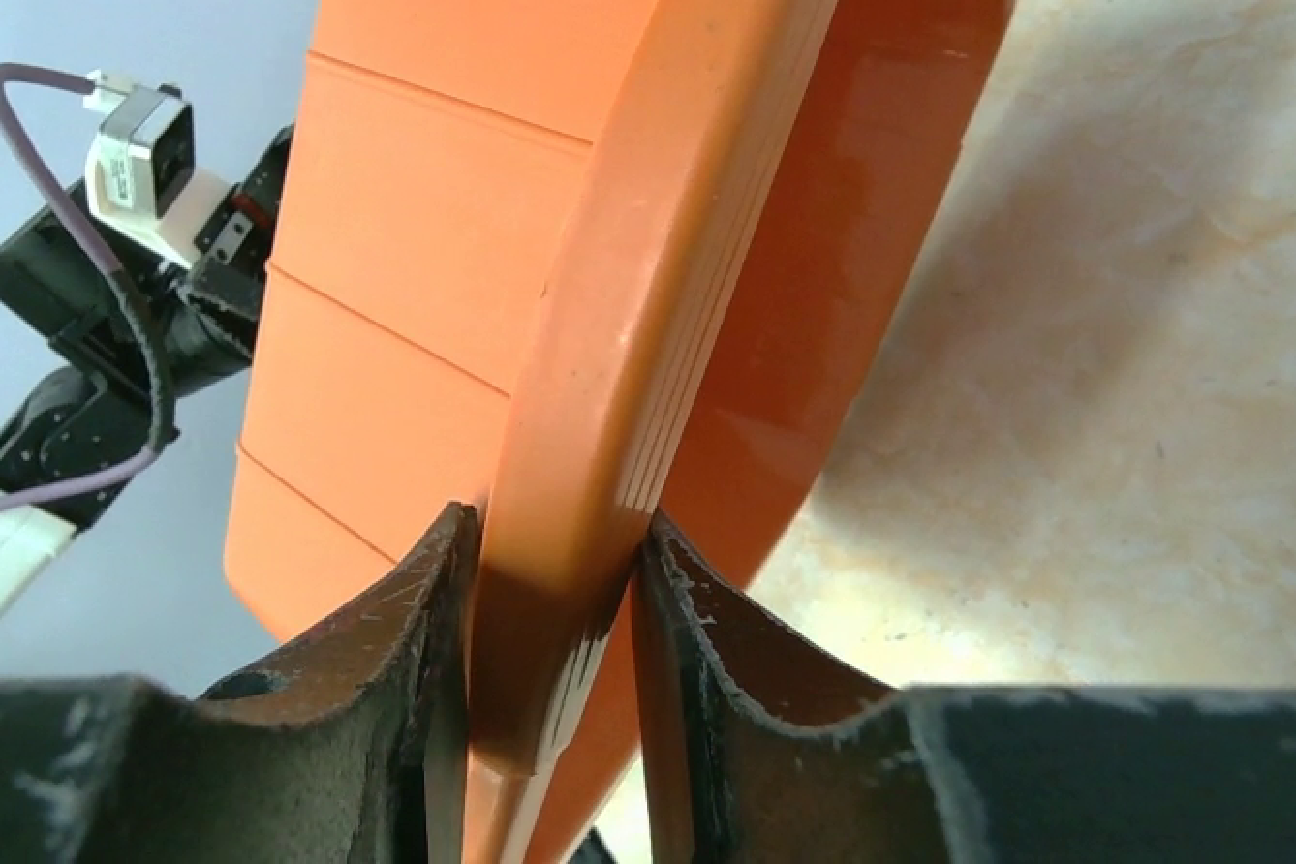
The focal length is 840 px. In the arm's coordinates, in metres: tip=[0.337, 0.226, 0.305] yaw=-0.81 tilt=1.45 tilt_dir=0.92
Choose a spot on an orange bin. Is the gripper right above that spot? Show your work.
Orange bin: pixel (628, 136)
Where the gripper would land: (1187, 695)
Offset right in the image ≈ 0.060 m, ignoring height (the point only appears left of the landing spot because of the viewpoint)
Offset up in the image ≈ 0.021 m
Image right, in the arm's axes = (cos(yaw), sin(yaw)) = (cos(-0.81), sin(-0.81)) = (0.689, -0.724)
Image up, in the arm's axes = (-sin(yaw), cos(yaw)) = (0.724, 0.689)
Move = offset right × image right + offset up × image up = 0.060 × (0.689, -0.724) + 0.021 × (0.724, 0.689) = (0.057, -0.029) m
Goal = tip + move = (0.337, 0.226) + (0.057, -0.029) = (0.394, 0.197) m
Distance to move = √(0.057² + (-0.029)²) = 0.064 m
Lined up (within 0.02 m)? 0.064 ≥ 0.02, so no
